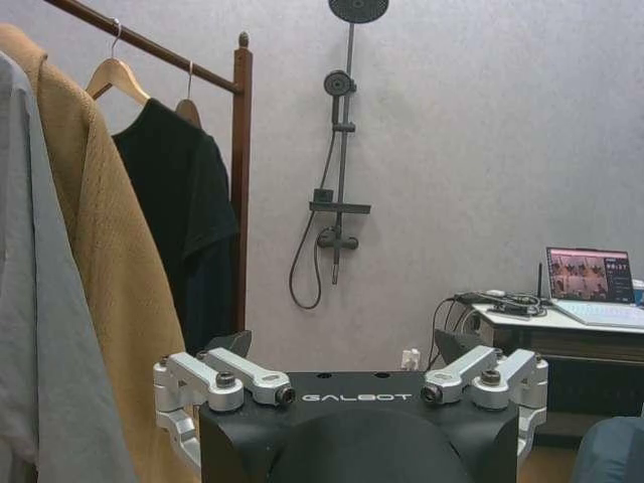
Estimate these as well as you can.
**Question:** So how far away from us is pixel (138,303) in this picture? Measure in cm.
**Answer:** About 38.4 cm.

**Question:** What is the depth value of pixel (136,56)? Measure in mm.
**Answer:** About 1569 mm.

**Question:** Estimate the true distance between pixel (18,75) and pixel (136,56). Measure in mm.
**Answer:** About 1511 mm.

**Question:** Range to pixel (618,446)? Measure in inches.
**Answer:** About 38.5 in.

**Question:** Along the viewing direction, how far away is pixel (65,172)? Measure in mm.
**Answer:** About 373 mm.

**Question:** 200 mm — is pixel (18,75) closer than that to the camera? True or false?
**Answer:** False.

